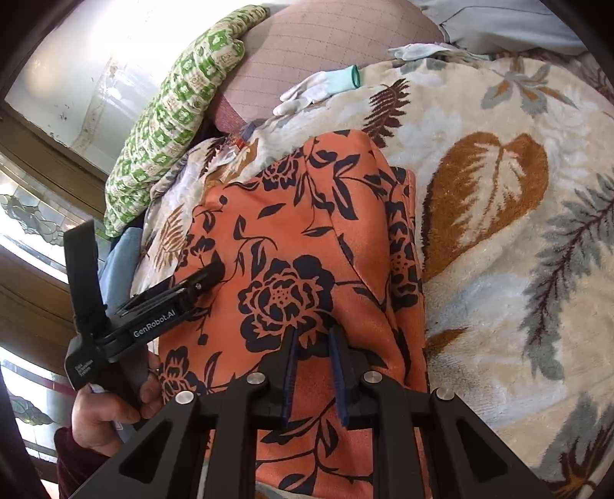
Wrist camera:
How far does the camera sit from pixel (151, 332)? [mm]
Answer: around 131mm
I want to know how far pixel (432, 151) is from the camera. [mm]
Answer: around 181mm
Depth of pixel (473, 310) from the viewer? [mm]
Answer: around 122mm
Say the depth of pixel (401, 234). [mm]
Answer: around 133mm
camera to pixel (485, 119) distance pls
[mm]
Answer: around 155mm
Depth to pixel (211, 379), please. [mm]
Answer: around 136mm
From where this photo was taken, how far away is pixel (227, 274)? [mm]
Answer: around 173mm
